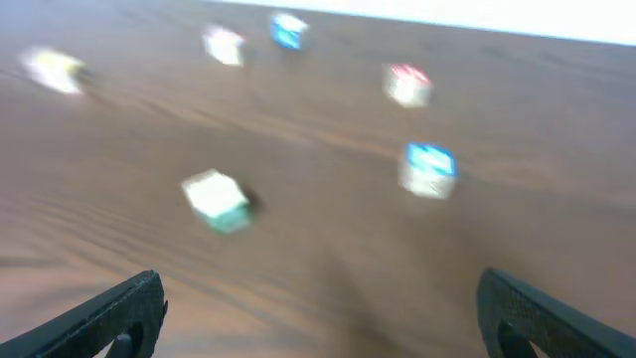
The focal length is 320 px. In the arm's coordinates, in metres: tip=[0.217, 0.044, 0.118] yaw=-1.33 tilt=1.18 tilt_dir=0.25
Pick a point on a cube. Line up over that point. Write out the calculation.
Cube: pixel (429, 174)
Spot straight below the gripper: below the picture
Gap right in the picture ~ 0.093 m
Gap up in the picture ~ 0.147 m
Picture right, in the arm's axes = (cos(yaw), sin(yaw)) = (cos(-1.33), sin(-1.33)) = (0.238, -0.971)
Picture up, in the arm's axes = (-sin(yaw), cos(yaw)) = (0.971, 0.238)
Move = gap right * picture right + gap up * picture up = 0.093 * (0.238, -0.971) + 0.147 * (0.971, 0.238) = (0.165, -0.055) m
Target = tip + move = (0.217, 0.044) + (0.165, -0.055) = (0.382, -0.011) m
Length of the move = sqrt(0.165**2 + (-0.055)**2) = 0.174 m
Lined up to begin with (within 0.02 m)? 0.174 >= 0.02, so no
